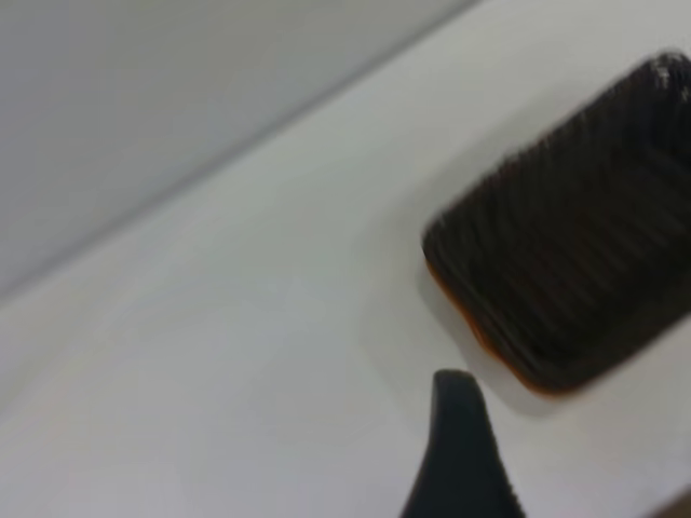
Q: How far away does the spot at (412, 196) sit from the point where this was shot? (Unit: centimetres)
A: 74.5
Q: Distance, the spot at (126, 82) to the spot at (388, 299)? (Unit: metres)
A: 0.344
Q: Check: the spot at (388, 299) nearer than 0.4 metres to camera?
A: no
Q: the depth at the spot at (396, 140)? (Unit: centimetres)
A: 77.5
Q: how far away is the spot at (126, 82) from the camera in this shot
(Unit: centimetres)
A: 66.3
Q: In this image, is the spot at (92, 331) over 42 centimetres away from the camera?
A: yes
